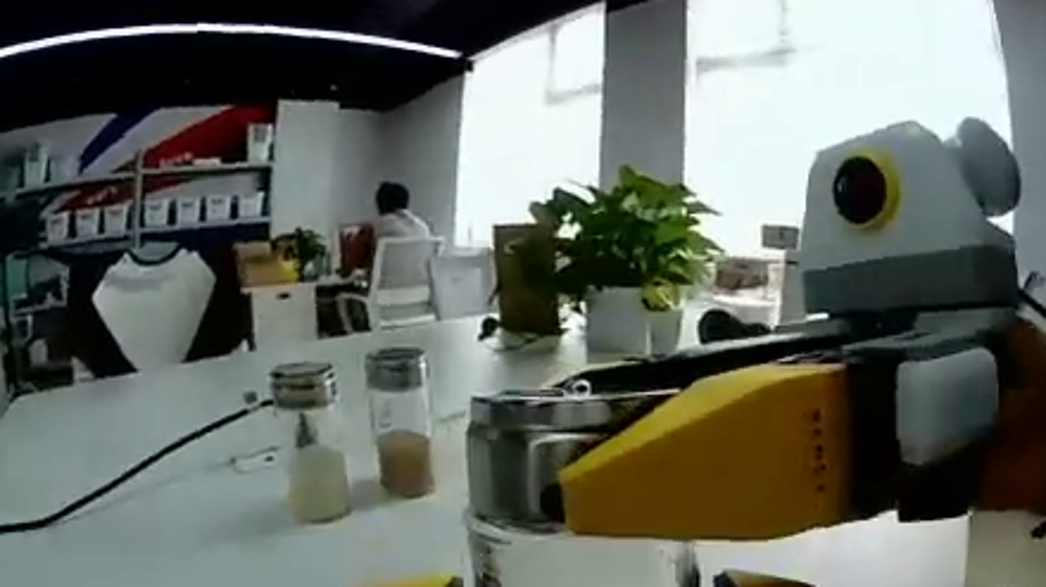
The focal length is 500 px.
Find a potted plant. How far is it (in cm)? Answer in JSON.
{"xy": [628, 243], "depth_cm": 91.4}
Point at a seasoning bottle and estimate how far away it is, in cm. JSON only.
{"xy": [395, 369], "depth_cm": 38.9}
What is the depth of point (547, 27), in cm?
320.8
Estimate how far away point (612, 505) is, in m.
0.065
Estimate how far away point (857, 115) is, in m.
1.976
